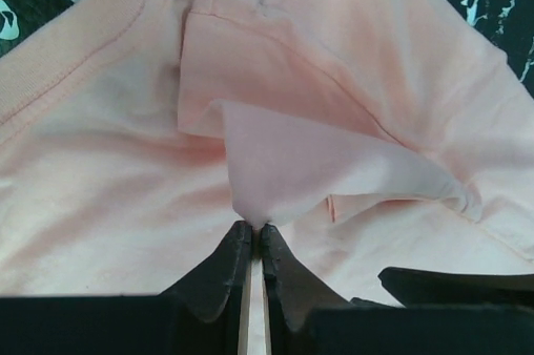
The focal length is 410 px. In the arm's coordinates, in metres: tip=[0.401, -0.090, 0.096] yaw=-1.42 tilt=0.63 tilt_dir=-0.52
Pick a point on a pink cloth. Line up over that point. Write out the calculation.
Pink cloth: pixel (273, 72)
Going straight down, the gripper lands at: (257, 232)
Gap right in the picture: about 0.044 m
Gap up in the picture: about 0.045 m
Picture right, in the arm's axes = (cos(yaw), sin(yaw)) = (cos(-1.42), sin(-1.42)) = (0.150, -0.989)
Picture up, in the arm's axes = (-sin(yaw), cos(yaw)) = (0.989, 0.150)
Move = gap right * picture right + gap up * picture up = 0.044 * (0.150, -0.989) + 0.045 * (0.989, 0.150) = (0.051, -0.037) m
Target = tip + move = (0.401, -0.090) + (0.051, -0.037) = (0.452, -0.127) m
Length of the move = sqrt(0.051^2 + (-0.037)^2) = 0.063 m
Already lined up (within 0.02 m)? 0.063 >= 0.02, so no
